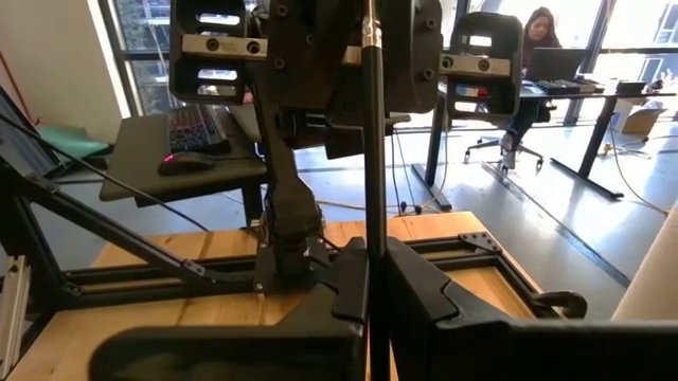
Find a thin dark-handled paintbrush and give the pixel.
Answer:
(370,159)

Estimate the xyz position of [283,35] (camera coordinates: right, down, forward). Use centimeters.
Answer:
(-2.9, -7.1, 15.7)

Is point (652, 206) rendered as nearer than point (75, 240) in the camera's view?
No

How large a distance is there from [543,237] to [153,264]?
226.4cm

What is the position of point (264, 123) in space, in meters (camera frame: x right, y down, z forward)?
(-0.118, -0.098, 0.497)

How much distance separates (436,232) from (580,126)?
13.038 ft

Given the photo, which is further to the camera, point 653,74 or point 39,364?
point 653,74

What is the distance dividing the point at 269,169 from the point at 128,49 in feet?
11.09

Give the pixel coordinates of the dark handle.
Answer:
(370, 212)

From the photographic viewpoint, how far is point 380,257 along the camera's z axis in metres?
0.09

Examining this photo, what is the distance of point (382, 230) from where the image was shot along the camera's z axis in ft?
0.31

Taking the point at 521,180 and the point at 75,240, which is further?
the point at 521,180

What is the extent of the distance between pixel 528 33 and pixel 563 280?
2.03m

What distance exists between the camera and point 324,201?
2473mm

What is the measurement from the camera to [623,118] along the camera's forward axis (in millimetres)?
3631

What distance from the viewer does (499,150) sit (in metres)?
3.38

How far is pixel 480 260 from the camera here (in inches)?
24.23

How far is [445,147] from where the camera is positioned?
3.12 m

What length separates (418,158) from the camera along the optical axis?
10.420 ft
